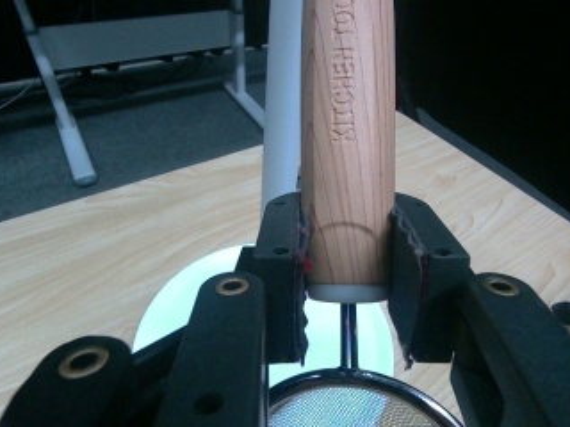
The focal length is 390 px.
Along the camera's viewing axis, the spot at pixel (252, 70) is 201.4 centimeters out.
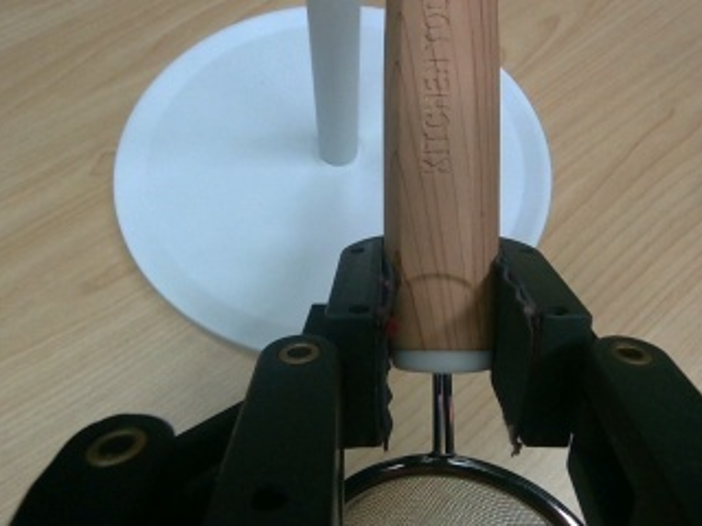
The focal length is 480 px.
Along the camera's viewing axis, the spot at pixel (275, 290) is 20.8 centimeters out.
